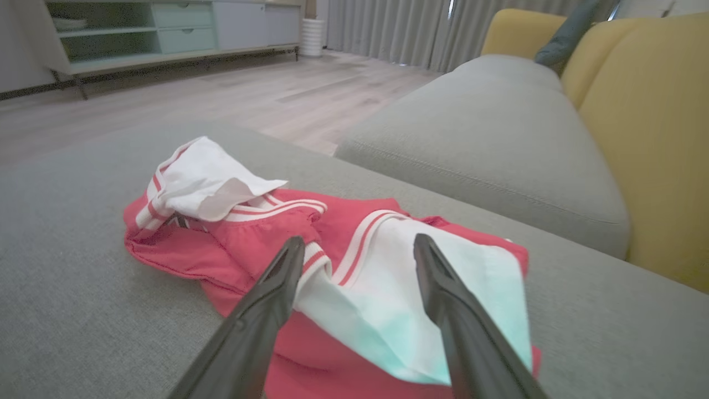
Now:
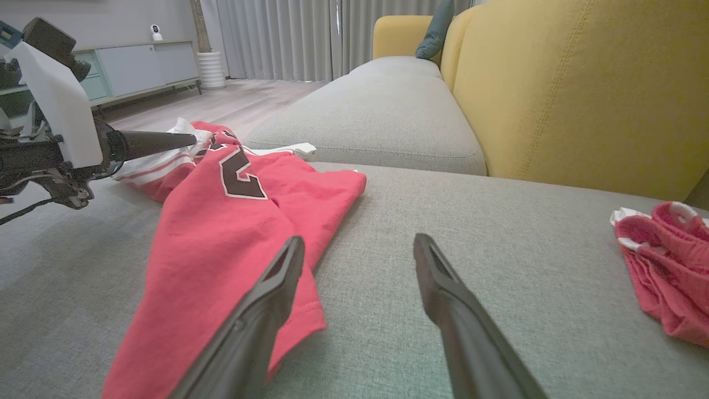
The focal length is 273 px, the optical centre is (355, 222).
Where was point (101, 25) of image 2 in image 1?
out of view
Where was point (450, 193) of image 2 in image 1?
[635, 314]
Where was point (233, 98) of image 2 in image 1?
[326, 70]
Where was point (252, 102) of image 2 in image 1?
[344, 78]
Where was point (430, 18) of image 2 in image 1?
[561, 19]
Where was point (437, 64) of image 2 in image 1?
[559, 74]
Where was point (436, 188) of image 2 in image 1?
[613, 296]
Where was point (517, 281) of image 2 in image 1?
out of view
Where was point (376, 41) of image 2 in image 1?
[491, 35]
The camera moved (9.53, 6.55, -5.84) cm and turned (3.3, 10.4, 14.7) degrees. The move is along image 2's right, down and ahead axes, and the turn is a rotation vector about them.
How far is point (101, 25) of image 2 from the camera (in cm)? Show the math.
In image 1: out of view, so can't triangulate
Depth by eye ≈ 199.4 cm
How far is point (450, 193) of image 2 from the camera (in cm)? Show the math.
In image 1: (635, 314)
Lens distortion: too large to triangulate
Depth by eye ≈ 30.9 cm
